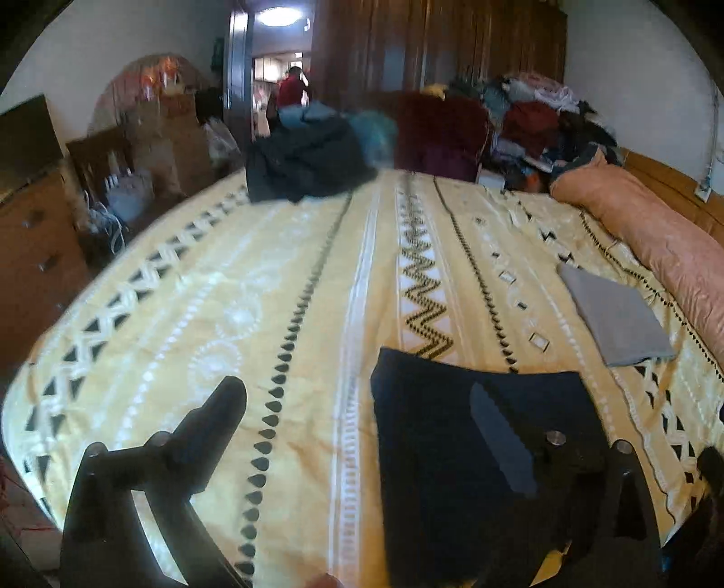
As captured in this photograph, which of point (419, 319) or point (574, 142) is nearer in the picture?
point (419, 319)

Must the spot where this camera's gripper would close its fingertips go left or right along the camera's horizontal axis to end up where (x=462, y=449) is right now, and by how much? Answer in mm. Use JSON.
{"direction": "right", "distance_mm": 107}

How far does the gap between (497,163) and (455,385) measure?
1.601 meters

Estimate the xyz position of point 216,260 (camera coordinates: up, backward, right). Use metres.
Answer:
(0.088, -0.522, -0.301)

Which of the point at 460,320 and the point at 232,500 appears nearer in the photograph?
the point at 232,500

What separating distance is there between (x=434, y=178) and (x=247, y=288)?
110.2cm

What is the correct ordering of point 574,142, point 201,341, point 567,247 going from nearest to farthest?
point 201,341 < point 567,247 < point 574,142

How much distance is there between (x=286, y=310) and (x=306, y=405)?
17.7 centimetres

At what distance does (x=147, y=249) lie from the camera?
1.705ft

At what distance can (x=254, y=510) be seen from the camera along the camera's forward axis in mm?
195

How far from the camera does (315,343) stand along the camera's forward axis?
39.0 cm

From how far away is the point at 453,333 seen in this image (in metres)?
0.430

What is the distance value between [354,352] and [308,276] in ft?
0.644

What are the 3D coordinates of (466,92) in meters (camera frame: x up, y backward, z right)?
(1.271, -1.238, 0.639)

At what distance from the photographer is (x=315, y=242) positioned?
0.612m

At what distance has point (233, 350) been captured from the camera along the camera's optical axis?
1.176 ft

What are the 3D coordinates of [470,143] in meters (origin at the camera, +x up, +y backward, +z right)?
(0.922, -1.330, 0.632)

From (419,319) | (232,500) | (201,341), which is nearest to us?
(232,500)

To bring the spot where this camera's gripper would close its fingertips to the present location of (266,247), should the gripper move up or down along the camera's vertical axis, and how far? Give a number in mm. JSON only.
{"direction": "up", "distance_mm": 156}

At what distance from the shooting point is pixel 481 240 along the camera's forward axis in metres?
0.719

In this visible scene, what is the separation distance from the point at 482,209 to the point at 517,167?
0.794 metres

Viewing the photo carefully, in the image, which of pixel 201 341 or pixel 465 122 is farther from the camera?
pixel 465 122

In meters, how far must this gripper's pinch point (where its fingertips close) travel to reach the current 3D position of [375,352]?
0.261

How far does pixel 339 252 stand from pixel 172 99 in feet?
5.298

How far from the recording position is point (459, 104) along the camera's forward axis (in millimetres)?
1204

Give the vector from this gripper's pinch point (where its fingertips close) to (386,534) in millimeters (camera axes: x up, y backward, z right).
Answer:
(-178, -58, 23)

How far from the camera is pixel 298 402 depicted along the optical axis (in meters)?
0.310
